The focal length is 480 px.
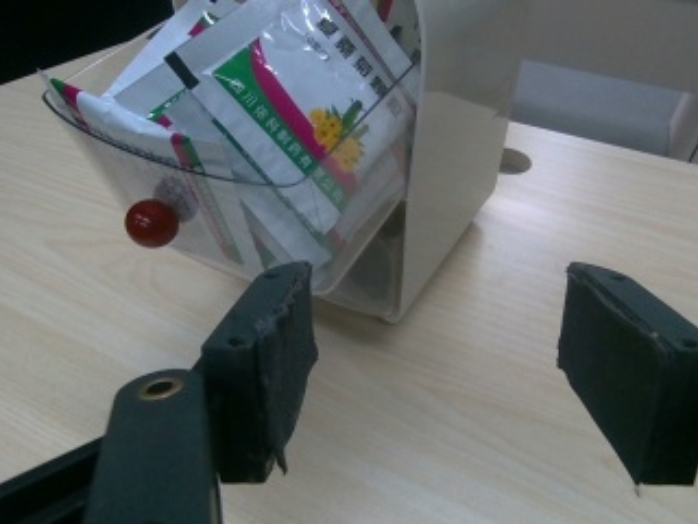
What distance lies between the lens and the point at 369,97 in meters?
0.172

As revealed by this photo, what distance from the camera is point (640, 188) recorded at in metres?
0.399

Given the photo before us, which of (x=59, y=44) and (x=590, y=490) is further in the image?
(x=59, y=44)

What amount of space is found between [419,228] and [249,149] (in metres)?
0.113

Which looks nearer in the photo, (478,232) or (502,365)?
(502,365)

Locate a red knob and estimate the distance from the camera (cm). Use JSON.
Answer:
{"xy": [151, 223], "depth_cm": 17.0}

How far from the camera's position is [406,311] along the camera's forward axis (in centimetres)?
27.6

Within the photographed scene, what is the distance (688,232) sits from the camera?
13.87 inches

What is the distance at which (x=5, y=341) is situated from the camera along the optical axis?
297 millimetres

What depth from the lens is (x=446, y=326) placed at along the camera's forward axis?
0.960 feet

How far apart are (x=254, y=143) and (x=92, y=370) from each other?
0.649 feet

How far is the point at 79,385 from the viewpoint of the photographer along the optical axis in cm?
27.2

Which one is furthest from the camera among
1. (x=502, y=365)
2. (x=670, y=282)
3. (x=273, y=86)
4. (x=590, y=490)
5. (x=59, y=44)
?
(x=59, y=44)

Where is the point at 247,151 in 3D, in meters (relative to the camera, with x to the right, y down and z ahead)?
(-0.031, -0.034, 0.150)

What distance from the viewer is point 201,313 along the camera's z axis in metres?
0.307

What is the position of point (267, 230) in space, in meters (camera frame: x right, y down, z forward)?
(-0.027, -0.011, 0.162)

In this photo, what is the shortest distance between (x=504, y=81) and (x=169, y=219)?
0.688ft

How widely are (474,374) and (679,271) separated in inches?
7.26
